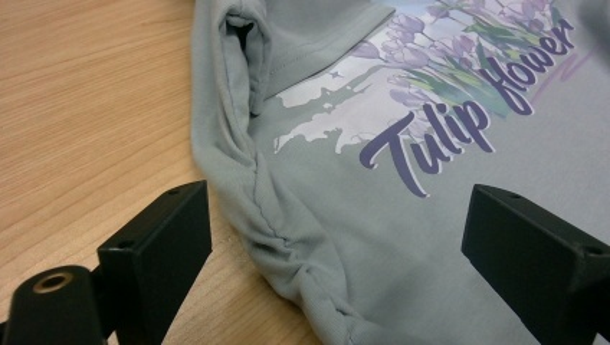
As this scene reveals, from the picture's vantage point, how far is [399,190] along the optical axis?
0.464 feet

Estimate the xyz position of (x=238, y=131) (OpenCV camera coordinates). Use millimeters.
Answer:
(-28, -17, 130)

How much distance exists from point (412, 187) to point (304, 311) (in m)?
0.073

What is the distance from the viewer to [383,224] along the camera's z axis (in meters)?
0.132

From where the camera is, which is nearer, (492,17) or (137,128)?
(137,128)

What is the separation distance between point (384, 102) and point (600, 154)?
0.111m

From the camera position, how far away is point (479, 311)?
11.4 cm

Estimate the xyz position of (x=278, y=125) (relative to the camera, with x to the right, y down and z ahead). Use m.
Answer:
(-0.014, -0.024, 0.160)

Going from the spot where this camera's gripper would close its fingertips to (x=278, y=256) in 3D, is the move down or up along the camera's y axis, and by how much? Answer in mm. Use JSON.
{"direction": "down", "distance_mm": 24}

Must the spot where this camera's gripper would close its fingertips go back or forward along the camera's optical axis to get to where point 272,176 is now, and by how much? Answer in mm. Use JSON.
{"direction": "forward", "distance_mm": 29}

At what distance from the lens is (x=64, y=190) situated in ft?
0.446

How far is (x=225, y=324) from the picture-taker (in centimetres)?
10.9

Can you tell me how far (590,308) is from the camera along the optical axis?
62mm

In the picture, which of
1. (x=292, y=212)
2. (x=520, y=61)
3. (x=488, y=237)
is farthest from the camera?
(x=520, y=61)

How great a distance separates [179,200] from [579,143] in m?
0.194

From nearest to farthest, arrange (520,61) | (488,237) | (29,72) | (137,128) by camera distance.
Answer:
1. (488,237)
2. (137,128)
3. (29,72)
4. (520,61)

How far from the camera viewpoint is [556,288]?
0.211ft

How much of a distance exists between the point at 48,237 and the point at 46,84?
3.90 inches

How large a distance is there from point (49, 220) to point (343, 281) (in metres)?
0.122

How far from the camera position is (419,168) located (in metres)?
0.148

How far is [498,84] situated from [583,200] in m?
0.078

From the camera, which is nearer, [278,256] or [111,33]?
[278,256]

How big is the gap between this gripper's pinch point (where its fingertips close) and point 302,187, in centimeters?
2.9

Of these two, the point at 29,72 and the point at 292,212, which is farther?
the point at 29,72

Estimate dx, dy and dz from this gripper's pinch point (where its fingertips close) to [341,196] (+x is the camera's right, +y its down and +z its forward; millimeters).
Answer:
(7, 3, 25)

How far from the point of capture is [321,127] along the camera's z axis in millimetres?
160

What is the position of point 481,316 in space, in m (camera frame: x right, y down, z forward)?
(0.064, 0.053, 0.113)
